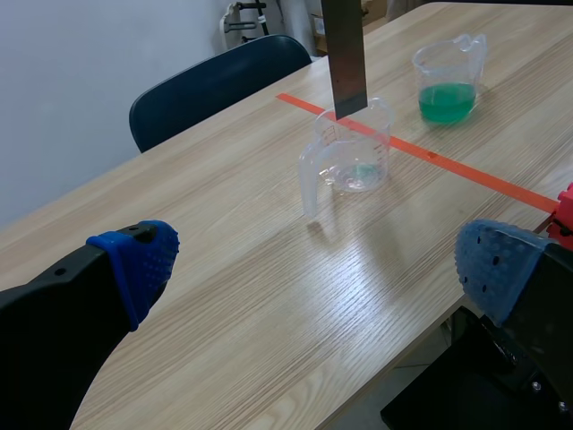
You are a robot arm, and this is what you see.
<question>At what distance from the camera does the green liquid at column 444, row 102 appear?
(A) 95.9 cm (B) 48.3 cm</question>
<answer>(B)</answer>
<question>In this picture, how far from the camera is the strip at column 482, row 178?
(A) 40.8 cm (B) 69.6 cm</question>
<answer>(A)</answer>
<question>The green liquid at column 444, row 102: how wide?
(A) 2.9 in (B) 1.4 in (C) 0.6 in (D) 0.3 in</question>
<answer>(A)</answer>
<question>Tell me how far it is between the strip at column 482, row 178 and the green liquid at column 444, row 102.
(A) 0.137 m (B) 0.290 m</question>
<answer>(A)</answer>
